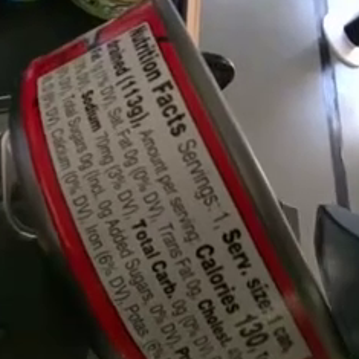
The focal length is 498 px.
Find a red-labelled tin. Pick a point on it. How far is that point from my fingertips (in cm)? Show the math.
Where the fingertips would meet: pixel (217, 225), depth: about 10.9 cm
Red-labelled tin: pixel (160, 217), depth: about 7.6 cm
Forward = object depth - fingertip depth = 7.6 - 10.9 = -3.3 cm
Right of the fingertips: about -1.2 cm
Down from the fingertips: about -0.7 cm
Straight-line distance = sqrt(forward^2 + right^2 + down^2) = sqrt((-3.3)^2 + (-1.2)^2 + (-0.7)^2) = 3.6 cm
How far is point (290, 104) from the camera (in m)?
1.985
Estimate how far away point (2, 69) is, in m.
0.375
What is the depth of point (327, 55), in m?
2.280
